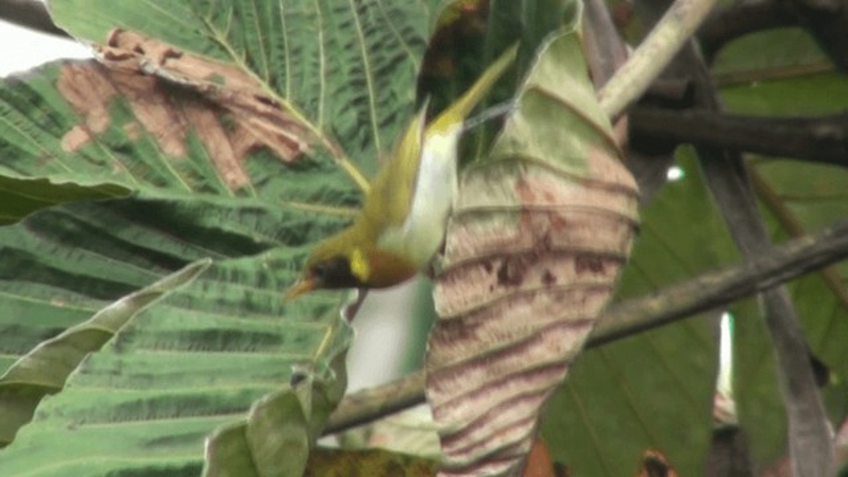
### Please compare the surface at column 626, row 321 and the surface at column 285, row 77 and say which is nearer to the camera.
surface at column 626, row 321

### Give me the range from the camera to the yellow-green bird located at column 400, row 203. I need it in centimeters. Round it.
98

### Tell me if the surface at column 237, row 278 is nearer to the camera than 40 centimetres. Return a boolean.
False

### What distance is the surface at column 467, row 117 from the camera at (centimeters)? Round it.
97

